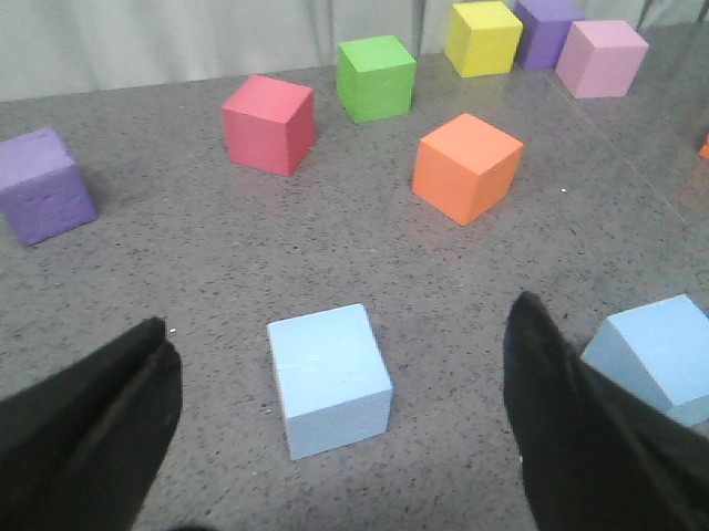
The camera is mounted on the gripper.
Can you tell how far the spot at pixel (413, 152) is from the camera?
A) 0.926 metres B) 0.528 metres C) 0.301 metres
B
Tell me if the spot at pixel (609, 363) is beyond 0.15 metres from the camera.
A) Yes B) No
A
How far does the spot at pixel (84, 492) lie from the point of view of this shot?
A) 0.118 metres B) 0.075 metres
B
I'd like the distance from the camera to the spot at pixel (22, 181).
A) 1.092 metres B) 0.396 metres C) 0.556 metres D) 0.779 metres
B
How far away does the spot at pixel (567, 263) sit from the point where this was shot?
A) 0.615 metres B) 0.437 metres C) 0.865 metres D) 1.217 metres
B
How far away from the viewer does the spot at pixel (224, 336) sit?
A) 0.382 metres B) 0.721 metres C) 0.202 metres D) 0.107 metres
A
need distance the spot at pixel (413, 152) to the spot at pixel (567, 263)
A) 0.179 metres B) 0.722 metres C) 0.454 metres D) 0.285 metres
A
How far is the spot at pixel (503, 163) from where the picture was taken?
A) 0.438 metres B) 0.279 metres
A
